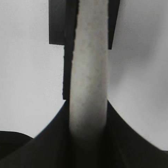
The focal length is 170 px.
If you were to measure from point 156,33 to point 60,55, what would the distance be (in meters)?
0.124

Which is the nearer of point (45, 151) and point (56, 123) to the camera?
point (45, 151)

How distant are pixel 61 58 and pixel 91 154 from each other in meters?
0.161

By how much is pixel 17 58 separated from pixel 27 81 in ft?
0.121

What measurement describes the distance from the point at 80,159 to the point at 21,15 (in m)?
0.176

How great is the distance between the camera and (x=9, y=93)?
0.851ft

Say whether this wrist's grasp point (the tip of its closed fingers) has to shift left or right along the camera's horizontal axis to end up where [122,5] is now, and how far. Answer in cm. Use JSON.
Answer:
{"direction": "right", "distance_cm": 4.2}

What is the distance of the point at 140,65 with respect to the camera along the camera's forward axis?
0.759ft

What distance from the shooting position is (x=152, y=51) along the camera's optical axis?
220 millimetres

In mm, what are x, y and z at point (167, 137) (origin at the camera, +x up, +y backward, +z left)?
(-95, -309, -149)

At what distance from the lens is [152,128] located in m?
0.298

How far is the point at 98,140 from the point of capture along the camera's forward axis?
0.086 metres

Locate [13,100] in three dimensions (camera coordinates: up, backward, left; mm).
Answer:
(-25, -266, 106)

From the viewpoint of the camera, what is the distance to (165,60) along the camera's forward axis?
22.7cm

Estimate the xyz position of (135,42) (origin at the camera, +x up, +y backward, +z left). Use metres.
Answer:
(0.052, -0.215, -0.066)

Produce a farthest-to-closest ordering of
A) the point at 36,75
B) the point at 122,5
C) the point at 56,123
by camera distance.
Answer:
1. the point at 36,75
2. the point at 122,5
3. the point at 56,123

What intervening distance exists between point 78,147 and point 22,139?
0.257 meters

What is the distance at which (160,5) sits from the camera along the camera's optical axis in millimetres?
190

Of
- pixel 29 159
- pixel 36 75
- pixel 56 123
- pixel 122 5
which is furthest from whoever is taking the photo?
pixel 36 75

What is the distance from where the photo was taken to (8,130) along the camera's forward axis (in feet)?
0.989

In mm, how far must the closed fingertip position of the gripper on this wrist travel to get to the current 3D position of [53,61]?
127

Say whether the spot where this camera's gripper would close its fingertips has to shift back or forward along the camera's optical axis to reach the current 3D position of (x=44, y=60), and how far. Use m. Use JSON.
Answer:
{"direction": "forward", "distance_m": 0.108}

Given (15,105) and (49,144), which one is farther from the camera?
(15,105)

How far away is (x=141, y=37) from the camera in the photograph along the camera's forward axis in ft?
0.691

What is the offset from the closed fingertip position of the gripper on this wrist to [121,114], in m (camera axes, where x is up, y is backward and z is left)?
(-0.028, -0.158, -0.059)

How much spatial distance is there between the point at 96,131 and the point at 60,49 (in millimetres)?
155

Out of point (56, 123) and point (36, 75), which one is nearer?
point (56, 123)
